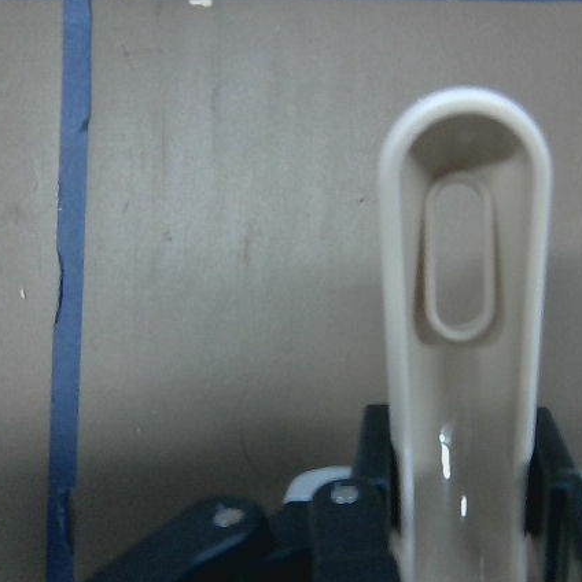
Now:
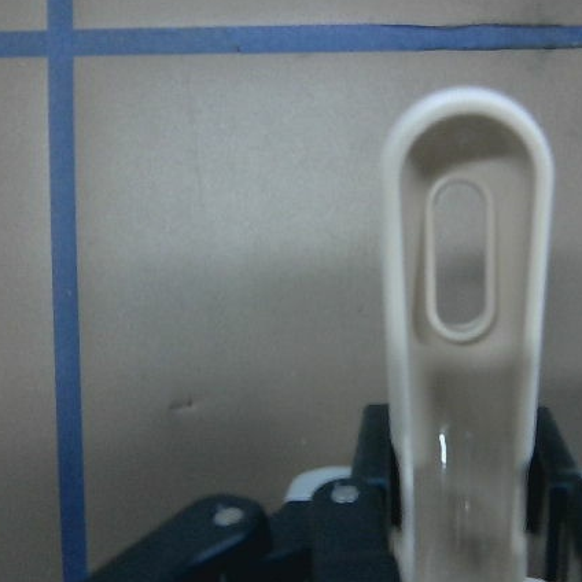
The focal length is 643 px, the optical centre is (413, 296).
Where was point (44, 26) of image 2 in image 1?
out of view
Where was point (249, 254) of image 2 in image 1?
out of view
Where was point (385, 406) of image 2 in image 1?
on the gripper
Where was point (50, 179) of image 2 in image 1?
out of view
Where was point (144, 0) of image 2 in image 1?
out of view
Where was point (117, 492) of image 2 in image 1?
out of view
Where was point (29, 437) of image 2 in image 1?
out of view
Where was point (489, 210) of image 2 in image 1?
moved
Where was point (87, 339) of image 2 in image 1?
out of view
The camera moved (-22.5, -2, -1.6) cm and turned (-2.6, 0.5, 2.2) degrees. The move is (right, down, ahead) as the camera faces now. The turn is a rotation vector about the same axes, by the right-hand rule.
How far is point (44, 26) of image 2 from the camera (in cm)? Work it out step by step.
Same point in image 1: out of view, so can't triangulate
Depth ≈ 24.2 cm
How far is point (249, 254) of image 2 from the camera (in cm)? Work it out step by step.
Same point in image 1: out of view, so can't triangulate
Depth ≈ 24.3 cm
